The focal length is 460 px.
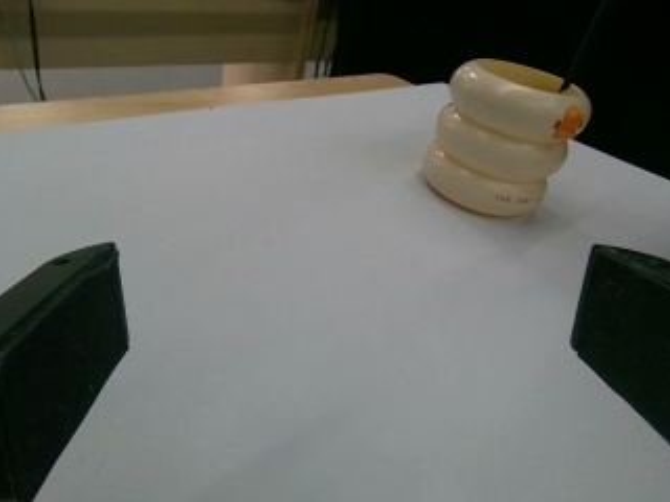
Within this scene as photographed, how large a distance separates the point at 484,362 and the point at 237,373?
5.04 inches

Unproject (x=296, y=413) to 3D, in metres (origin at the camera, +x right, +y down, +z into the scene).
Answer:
(-0.017, 0.069, 0.192)

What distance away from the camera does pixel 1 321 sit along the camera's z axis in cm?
5.9

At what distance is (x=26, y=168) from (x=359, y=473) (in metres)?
0.275

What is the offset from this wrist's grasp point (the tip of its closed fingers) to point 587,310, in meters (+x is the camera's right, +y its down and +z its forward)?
(0.050, 0.005, -0.019)

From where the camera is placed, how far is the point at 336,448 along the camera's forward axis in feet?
0.602

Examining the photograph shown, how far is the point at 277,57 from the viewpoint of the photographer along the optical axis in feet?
5.833

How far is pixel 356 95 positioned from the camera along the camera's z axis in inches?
21.94

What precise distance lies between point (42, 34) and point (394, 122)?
4.229ft

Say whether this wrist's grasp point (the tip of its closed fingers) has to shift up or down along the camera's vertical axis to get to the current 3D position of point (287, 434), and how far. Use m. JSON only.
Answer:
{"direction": "down", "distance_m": 0.067}

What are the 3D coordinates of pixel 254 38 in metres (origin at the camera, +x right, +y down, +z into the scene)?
(-0.303, -0.793, 1.673)

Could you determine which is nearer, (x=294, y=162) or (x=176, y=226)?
(x=176, y=226)

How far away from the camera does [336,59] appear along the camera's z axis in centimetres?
155.0

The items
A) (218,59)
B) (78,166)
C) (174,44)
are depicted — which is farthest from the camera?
(218,59)

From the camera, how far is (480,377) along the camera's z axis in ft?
0.765

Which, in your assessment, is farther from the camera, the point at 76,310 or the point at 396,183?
the point at 396,183

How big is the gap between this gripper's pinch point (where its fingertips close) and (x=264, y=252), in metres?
0.165

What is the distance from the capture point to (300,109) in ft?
1.558

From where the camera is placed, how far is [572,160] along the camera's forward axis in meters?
0.521

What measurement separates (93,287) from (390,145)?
1.311 ft

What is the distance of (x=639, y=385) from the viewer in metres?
0.084

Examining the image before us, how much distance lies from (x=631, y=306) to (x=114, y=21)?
1651 mm

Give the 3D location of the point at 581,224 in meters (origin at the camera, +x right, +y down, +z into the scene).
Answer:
(0.207, -0.022, 0.399)

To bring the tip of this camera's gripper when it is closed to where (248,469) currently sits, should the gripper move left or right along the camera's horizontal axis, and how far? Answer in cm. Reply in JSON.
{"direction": "left", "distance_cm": 3.4}

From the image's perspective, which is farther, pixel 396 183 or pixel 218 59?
pixel 218 59

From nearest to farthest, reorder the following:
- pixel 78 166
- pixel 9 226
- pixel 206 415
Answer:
pixel 206 415
pixel 9 226
pixel 78 166
